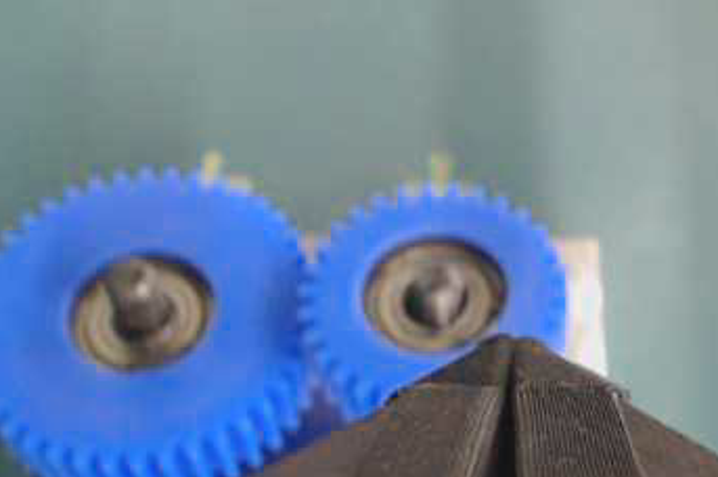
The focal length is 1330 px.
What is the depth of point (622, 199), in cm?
42.5
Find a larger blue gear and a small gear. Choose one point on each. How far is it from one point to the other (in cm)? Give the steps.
Larger blue gear: pixel (176, 429), depth: about 30.3 cm
Small gear: pixel (432, 268), depth: about 31.6 cm
Difference across the image: about 6.8 cm
Depth difference = 31.6 - 30.3 = 1.3 cm
Distance = sqrt(difference across the image^2 + depth difference^2) = sqrt(6.8^2 + 1.3^2) = 6.9 cm
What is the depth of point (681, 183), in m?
0.429
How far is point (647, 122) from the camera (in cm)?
44.2
